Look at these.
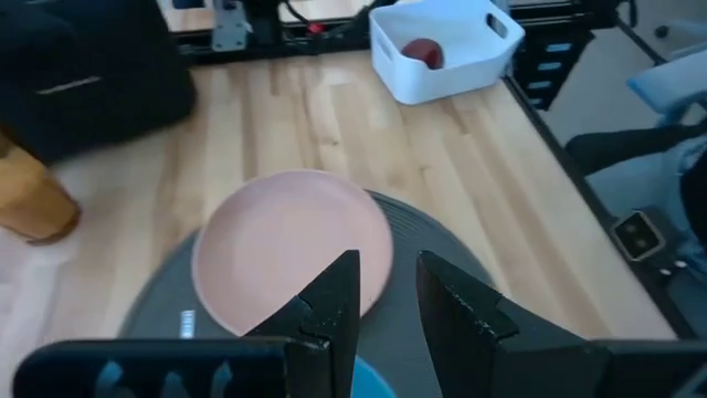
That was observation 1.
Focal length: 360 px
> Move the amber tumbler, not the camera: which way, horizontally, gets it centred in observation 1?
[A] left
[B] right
[B]
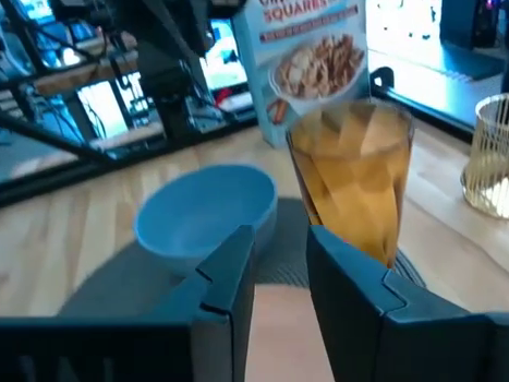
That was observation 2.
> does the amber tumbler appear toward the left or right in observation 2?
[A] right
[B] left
[A]
